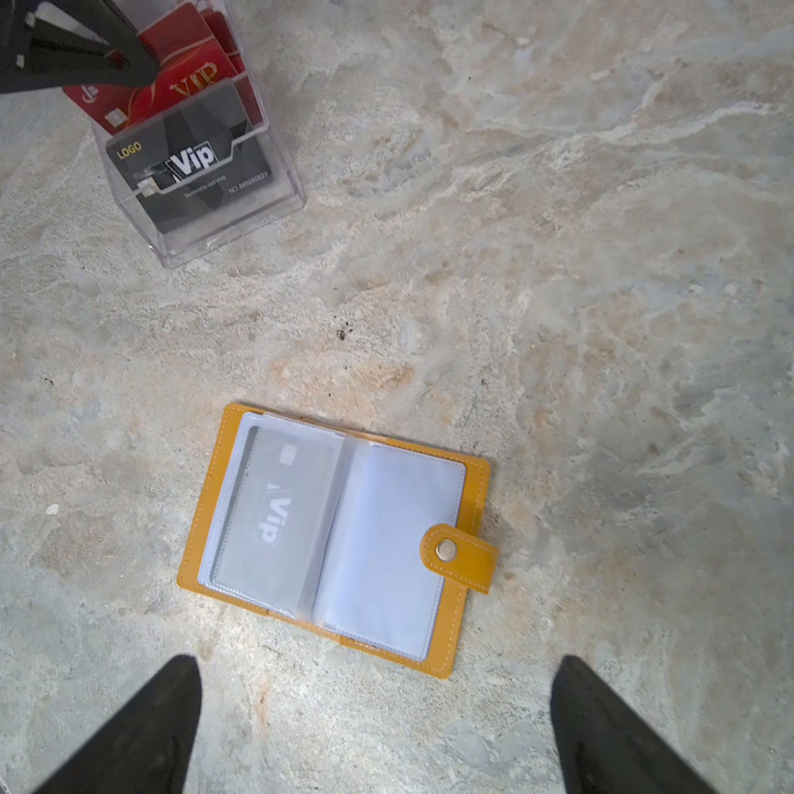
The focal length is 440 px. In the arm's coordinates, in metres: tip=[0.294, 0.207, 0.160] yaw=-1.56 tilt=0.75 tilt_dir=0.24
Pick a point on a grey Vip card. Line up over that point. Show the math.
Grey Vip card: pixel (272, 523)
Where the gripper would land: (419, 607)
Gap right in the picture ≈ -0.081 m
Gap up in the picture ≈ 0.040 m
Picture right, in the arm's axes = (cos(yaw), sin(yaw)) = (cos(-1.56), sin(-1.56)) = (0.011, -1.000)
Picture up, in the arm's axes = (-sin(yaw), cos(yaw)) = (1.000, 0.011)
Move = gap right × picture right + gap up × picture up = -0.081 × (0.011, -1.000) + 0.040 × (1.000, 0.011) = (0.039, 0.081) m
Goal = tip + move = (0.294, 0.207) + (0.039, 0.081) = (0.333, 0.288) m
Distance to move = √(0.039² + 0.081²) = 0.090 m
Already lined up (within 0.02 m)? 0.090 ≥ 0.02, so no
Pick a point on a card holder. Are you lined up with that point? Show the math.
Card holder: pixel (474, 491)
Where the gripper would land: (419, 607)
Gap right in the picture ≈ 0.031 m
Gap up in the picture ≈ 0.054 m
Picture right, in the arm's axes = (cos(yaw), sin(yaw)) = (cos(-1.56), sin(-1.56)) = (0.011, -1.000)
Picture up, in the arm's axes = (-sin(yaw), cos(yaw)) = (1.000, 0.011)
Move = gap right × picture right + gap up × picture up = 0.031 × (0.011, -1.000) + 0.054 × (1.000, 0.011) = (0.054, -0.030) m
Goal = tip + move = (0.294, 0.207) + (0.054, -0.030) = (0.348, 0.177) m
Distance to move = √(0.054² + (-0.030)²) = 0.062 m
Lined up (within 0.02 m)? 0.062 ≥ 0.02, so no
